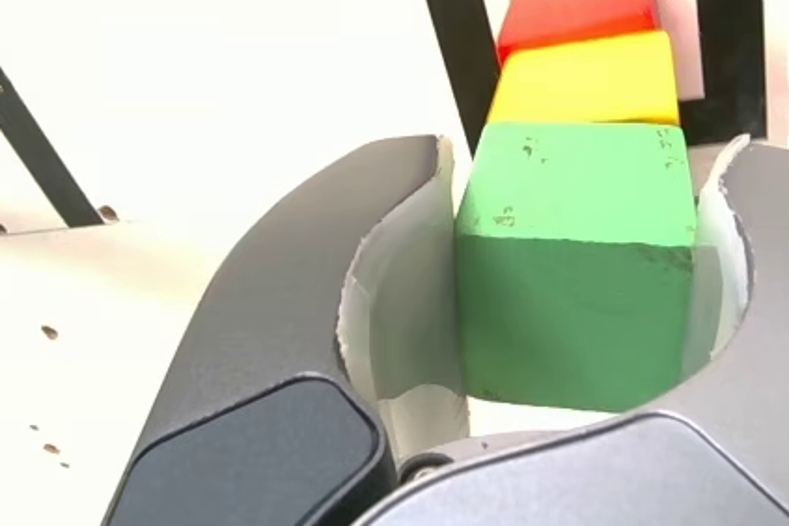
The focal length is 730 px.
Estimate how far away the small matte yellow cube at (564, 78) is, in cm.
16.8
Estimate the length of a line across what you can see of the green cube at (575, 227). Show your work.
Real span ~ 5.0 cm
Edge pixels: (575, 124), (575, 407)
Span in pixels = 407 - 124 = 283 px
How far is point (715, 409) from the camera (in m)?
0.062
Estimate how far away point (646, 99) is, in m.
0.151
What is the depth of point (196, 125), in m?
0.273
